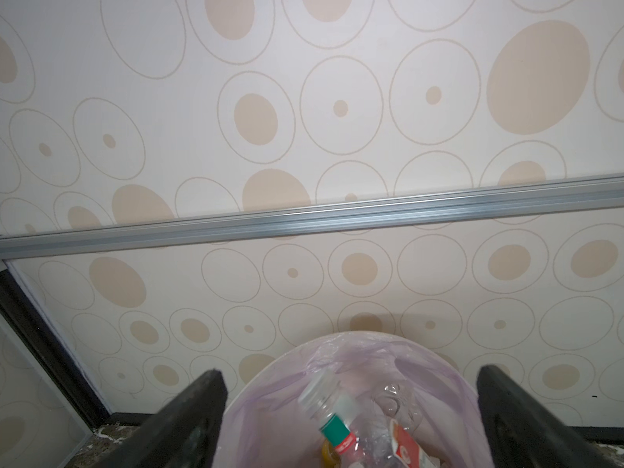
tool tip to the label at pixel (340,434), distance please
24.6 centimetres
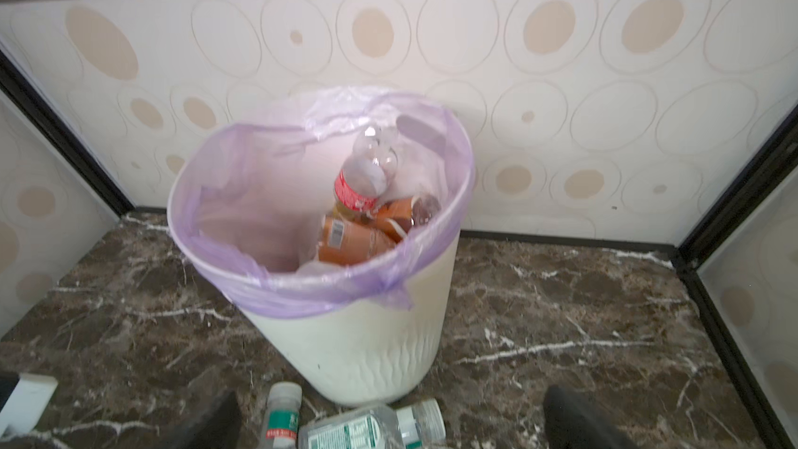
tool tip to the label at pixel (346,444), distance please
30.1 centimetres
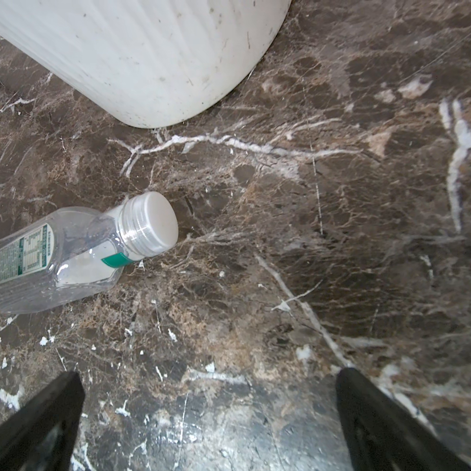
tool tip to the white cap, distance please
9.9 centimetres
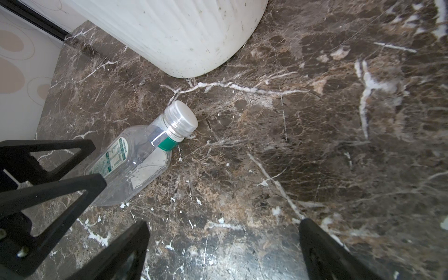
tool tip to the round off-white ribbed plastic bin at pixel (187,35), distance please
17.3 centimetres
